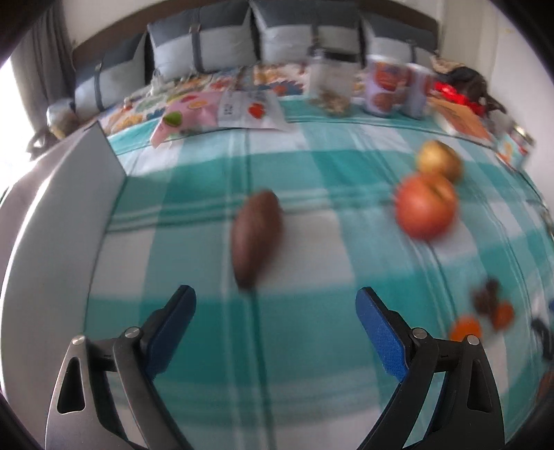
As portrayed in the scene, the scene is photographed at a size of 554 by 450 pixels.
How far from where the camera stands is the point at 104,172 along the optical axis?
0.653 ft

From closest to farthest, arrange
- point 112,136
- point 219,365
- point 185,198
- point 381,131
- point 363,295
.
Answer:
point 363,295 < point 219,365 < point 185,198 < point 381,131 < point 112,136

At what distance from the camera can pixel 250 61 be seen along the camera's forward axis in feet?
2.704

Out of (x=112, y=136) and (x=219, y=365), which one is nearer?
(x=219, y=365)

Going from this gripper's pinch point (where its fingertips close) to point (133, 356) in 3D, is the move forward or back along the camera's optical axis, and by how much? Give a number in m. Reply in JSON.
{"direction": "back", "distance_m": 0.079}

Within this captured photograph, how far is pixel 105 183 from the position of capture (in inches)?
7.98

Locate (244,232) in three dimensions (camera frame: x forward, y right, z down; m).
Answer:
(0.154, -0.022, 0.002)

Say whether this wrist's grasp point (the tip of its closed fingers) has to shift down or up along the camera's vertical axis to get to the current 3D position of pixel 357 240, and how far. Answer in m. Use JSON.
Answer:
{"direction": "up", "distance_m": 0.025}

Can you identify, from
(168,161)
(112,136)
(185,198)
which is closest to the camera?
(185,198)

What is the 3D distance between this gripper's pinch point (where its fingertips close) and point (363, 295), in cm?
5.5

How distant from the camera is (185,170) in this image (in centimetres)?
24.7

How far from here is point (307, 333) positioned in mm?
139

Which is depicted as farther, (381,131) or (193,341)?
(381,131)

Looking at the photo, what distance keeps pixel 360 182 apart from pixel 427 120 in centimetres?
32.8

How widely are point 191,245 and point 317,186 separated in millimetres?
139

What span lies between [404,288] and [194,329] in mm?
171

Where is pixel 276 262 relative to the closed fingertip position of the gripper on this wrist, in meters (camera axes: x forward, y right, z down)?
(0.041, 0.002, -0.008)

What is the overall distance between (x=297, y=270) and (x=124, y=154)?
1.143ft

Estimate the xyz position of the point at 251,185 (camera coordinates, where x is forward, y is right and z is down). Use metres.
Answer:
(0.224, -0.024, -0.046)

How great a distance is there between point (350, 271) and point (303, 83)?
72.5 cm

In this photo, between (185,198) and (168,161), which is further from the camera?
(168,161)

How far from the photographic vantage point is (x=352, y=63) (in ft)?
0.816

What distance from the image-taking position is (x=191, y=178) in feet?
0.777

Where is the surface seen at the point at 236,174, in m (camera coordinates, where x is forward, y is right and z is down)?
(0.235, -0.043, -0.061)

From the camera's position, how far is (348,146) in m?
0.263

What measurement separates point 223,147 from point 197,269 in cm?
17.6

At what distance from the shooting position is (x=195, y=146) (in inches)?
10.94
